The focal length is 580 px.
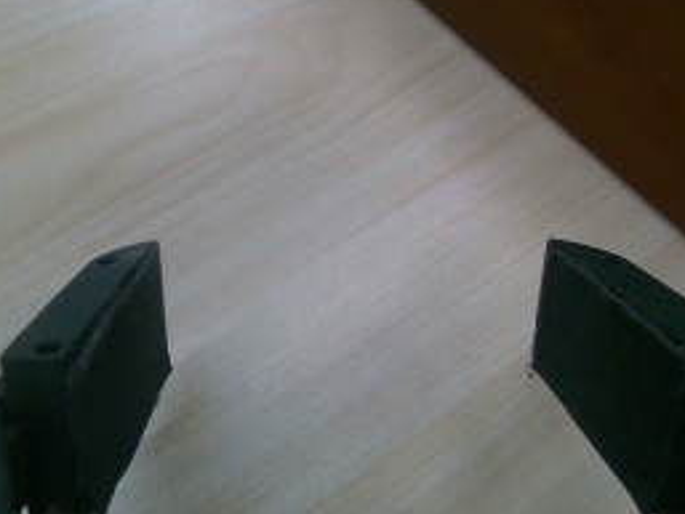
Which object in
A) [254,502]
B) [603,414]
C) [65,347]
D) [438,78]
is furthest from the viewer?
[438,78]

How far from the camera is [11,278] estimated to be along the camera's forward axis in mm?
125

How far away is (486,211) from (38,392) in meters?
0.12

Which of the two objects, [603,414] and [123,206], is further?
[123,206]

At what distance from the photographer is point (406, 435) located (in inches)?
4.74

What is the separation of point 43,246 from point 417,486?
0.320 ft

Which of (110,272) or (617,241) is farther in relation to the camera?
(617,241)

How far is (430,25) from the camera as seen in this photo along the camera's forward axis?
7.00 inches

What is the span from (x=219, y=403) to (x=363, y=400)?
0.03 meters

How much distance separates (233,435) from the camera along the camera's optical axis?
116 millimetres

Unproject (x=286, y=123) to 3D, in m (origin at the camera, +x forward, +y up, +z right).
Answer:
(0.154, 0.036, -0.015)

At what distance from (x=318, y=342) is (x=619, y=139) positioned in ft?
0.31

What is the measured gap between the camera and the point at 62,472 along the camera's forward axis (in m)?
0.07

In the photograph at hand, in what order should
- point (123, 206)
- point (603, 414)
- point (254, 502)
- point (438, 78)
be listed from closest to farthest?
point (603, 414) < point (254, 502) < point (123, 206) < point (438, 78)

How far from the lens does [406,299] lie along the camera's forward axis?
0.14 m

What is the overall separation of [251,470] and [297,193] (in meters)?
0.07

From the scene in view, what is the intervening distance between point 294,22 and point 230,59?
25mm

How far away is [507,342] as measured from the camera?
5.27 inches

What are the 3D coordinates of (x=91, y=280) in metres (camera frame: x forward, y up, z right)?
(0.080, -0.003, -0.036)

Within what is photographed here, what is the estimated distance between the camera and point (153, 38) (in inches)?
6.40

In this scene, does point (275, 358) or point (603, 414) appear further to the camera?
point (275, 358)

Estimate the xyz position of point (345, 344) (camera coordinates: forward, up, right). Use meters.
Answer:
(0.128, -0.019, 0.000)

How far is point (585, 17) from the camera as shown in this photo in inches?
5.56
